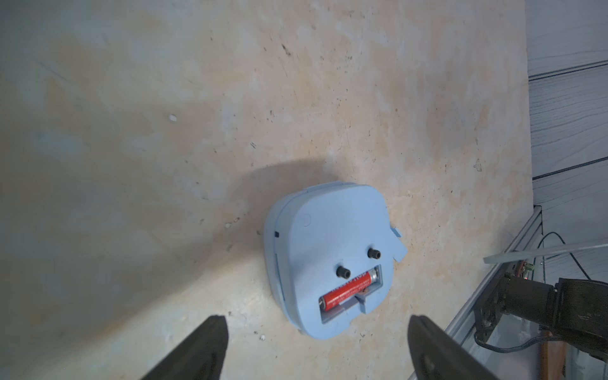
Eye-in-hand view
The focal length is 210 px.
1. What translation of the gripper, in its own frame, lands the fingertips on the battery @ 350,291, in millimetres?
27 right, 29 down, 40 forward
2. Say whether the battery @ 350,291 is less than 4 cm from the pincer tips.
No.
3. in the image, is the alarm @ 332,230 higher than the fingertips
Yes.
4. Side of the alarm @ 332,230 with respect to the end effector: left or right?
right
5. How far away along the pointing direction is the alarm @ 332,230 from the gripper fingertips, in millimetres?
49
